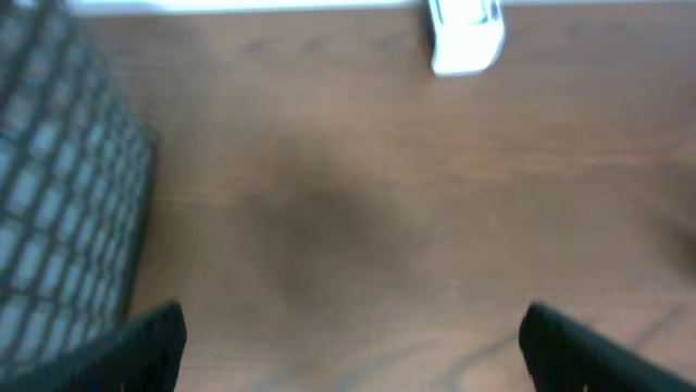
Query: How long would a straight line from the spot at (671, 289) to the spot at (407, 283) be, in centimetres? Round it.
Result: 30 cm
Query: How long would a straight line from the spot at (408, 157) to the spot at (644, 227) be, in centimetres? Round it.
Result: 30 cm
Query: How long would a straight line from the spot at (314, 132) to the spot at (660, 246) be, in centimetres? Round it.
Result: 45 cm
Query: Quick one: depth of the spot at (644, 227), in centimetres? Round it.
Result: 43 cm
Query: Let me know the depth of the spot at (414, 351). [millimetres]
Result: 355 mm
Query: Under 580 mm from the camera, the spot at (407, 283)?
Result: Yep
